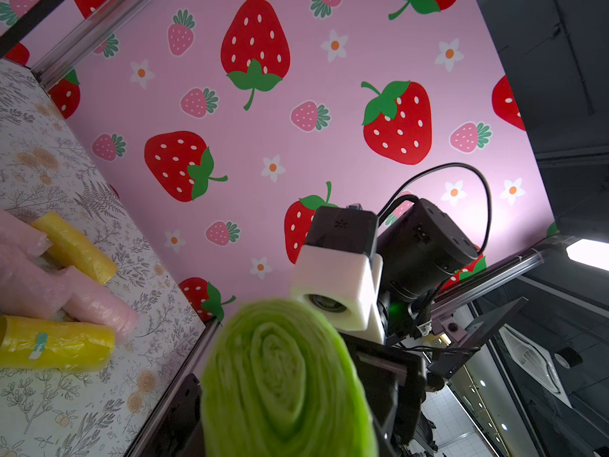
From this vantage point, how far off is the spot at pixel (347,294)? around 3.9 inches
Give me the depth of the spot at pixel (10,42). around 8.3 inches
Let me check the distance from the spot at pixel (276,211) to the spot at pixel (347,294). around 22.8 inches
